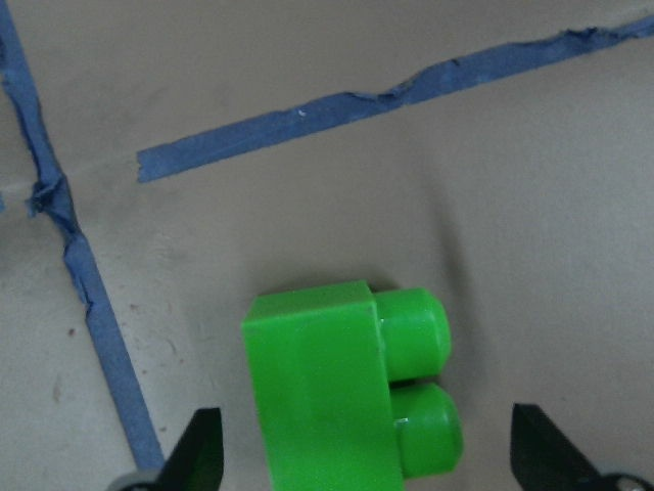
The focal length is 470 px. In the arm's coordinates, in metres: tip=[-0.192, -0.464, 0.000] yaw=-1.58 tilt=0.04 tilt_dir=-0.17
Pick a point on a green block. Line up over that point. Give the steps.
Green block: at (328, 347)
Going straight down, the gripper lands at: (365, 420)
Gap right in the image ≈ -0.011 m
Gap up in the image ≈ 0.033 m
Image right, in the arm's axes = (cos(yaw), sin(yaw)) = (cos(-1.58), sin(-1.58)) = (-0.009, -1.000)
Image up, in the arm's axes = (-sin(yaw), cos(yaw)) = (1.000, -0.009)
Move = gap right × image right + gap up × image up = -0.011 × (-0.009, -1.000) + 0.033 × (1.000, -0.009) = (0.033, 0.011) m
Goal = tip + move = (-0.192, -0.464) + (0.033, 0.011) = (-0.159, -0.453) m
Length of the move = √(0.033² + 0.011²) = 0.035 m
Lined up to begin with (within 0.02 m)? 0.035 ≥ 0.02, so no
